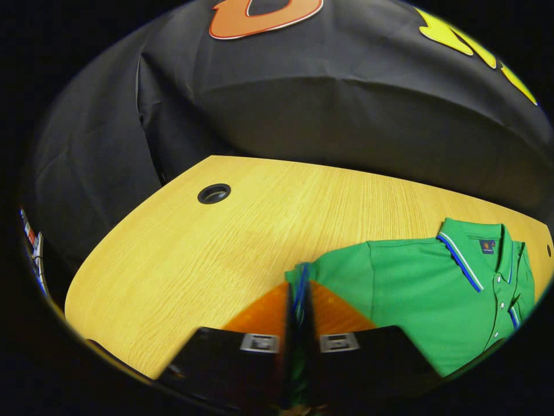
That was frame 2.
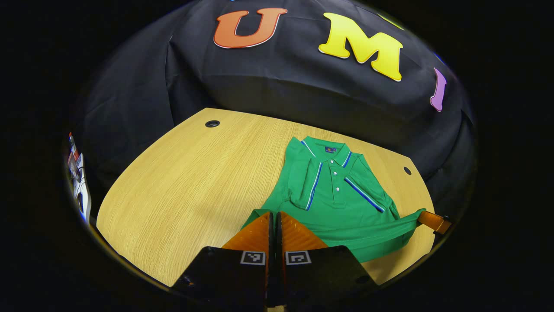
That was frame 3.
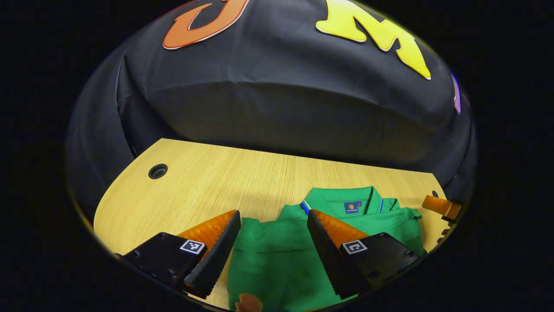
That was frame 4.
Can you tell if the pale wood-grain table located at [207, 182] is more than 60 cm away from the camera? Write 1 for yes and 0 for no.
0
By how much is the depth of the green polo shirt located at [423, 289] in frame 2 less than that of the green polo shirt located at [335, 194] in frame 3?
15.3 cm
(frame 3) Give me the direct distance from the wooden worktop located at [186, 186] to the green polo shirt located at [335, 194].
approx. 31.2 cm
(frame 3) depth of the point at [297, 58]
approx. 36.7 cm
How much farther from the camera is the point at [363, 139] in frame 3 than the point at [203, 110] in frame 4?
25.2 cm
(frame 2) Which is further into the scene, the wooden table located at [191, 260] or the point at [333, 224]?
the point at [333, 224]
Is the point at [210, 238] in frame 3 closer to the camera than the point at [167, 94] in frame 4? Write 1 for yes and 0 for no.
1
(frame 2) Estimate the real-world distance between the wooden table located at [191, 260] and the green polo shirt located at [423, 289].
approx. 22.6 cm
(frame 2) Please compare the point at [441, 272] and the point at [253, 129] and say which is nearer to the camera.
the point at [441, 272]
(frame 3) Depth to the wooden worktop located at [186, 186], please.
approx. 23.5 cm
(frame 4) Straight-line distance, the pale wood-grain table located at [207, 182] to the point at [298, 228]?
approx. 18.5 cm
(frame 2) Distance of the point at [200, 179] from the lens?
approx. 30.3 cm
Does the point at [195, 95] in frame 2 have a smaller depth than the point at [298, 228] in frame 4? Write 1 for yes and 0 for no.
0
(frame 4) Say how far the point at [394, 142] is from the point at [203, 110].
approx. 51.9 cm
